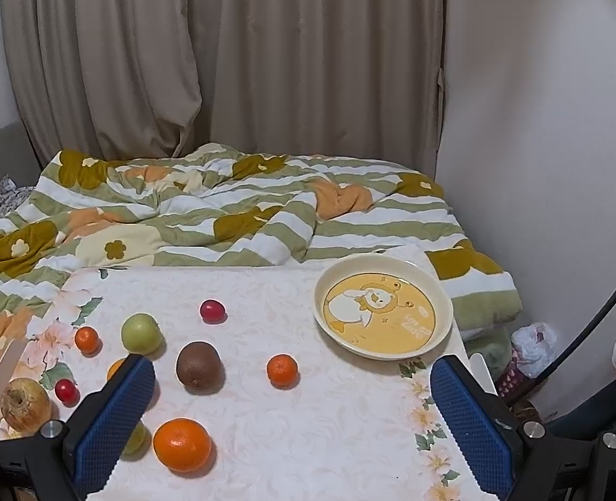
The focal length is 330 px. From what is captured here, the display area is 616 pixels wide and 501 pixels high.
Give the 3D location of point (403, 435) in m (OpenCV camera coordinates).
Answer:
(0.108, 0.201, 0.308)

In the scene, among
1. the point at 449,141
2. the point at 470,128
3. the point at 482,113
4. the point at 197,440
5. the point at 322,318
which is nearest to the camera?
the point at 197,440

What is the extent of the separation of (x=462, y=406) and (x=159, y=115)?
5.020ft

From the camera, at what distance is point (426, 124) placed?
1401 mm

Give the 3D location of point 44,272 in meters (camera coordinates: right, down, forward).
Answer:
(-0.800, 0.057, 0.756)

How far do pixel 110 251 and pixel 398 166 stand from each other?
119.6 cm

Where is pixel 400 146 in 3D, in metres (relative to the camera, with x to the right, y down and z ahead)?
(0.475, -0.534, 1.569)

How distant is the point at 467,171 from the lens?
3.891ft

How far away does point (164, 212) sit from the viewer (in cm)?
105.3

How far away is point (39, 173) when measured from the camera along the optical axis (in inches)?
51.54

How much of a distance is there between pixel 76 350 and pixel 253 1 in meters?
1.453

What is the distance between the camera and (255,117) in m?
1.487

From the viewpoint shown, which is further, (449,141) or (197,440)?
(449,141)

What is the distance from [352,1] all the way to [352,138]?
2.242 feet

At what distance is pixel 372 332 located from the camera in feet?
1.388

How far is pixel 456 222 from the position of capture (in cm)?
99.9

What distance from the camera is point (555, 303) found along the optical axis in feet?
2.300

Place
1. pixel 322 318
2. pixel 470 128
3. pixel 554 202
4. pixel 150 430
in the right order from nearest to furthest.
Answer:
1. pixel 150 430
2. pixel 322 318
3. pixel 554 202
4. pixel 470 128

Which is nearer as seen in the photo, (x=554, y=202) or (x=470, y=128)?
(x=554, y=202)

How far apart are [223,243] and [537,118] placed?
99.3cm

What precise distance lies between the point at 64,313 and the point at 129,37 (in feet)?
4.264

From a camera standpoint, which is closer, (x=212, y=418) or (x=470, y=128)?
(x=212, y=418)

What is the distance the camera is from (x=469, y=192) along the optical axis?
3.891ft
